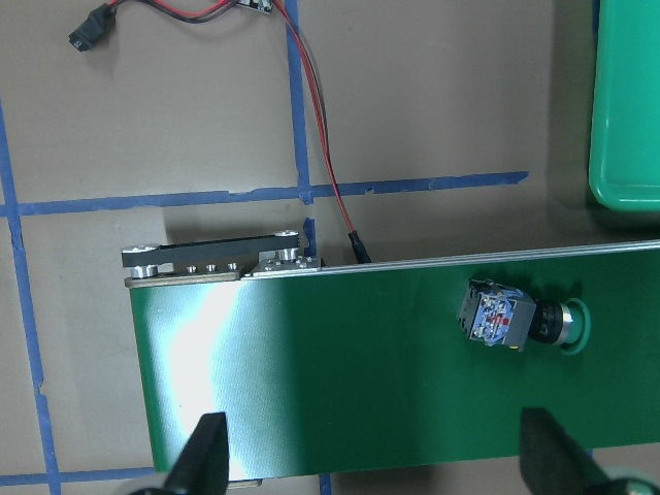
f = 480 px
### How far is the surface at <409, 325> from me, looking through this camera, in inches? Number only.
13

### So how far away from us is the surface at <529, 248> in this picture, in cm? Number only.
41

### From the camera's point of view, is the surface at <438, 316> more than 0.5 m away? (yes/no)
no

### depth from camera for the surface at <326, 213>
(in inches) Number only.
16

